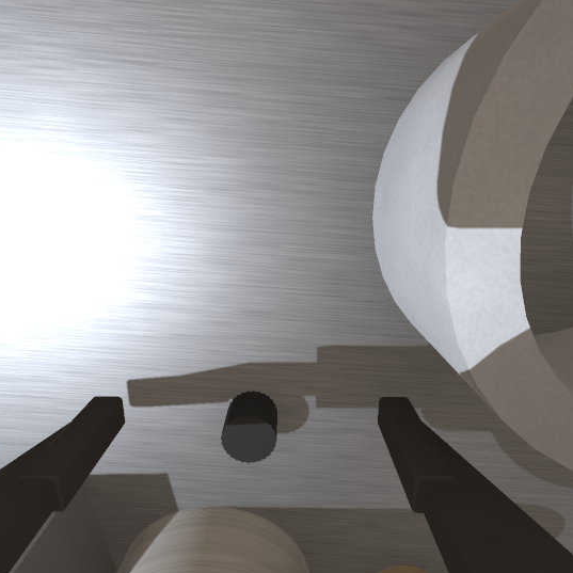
Tell me how far into the scene the cap at (250, 427) sits, measured from the camera.
0.10 m
How far would I have to move to get from the spot at (144, 543) to the cap at (250, 427) in a straight line?
0.06 m
How far into the scene is the spot at (115, 189), counting from the camera?
0.10 m
For this image, determine the depth of the spot at (328, 467).
0.12 m
How far back from the lens is the spot at (536, 222)?
0.10 m
The spot at (328, 467) to the spot at (14, 339), how far?
0.11 m
Compute the depth of the spot at (203, 301) in camera coordinates.
0.11 m
At what distance from the camera does the spot at (209, 221) appear?
0.10 m
